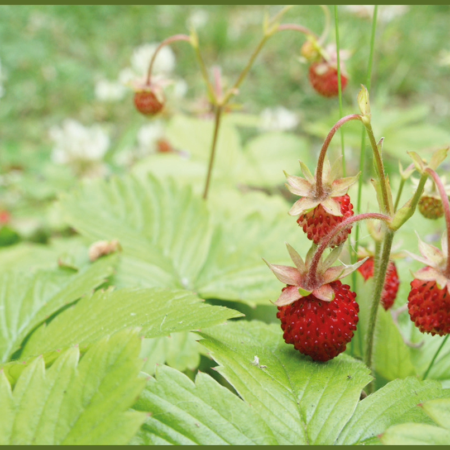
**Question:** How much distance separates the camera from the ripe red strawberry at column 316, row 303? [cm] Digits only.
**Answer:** 10.7

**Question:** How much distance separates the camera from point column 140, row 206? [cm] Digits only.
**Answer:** 17.4

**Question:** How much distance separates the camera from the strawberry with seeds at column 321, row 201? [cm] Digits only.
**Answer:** 10.9

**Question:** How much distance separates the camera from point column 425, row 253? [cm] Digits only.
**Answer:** 10.5

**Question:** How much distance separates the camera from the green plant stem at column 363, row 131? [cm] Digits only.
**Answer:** 11.8

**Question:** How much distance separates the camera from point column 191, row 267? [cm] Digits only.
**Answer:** 16.0

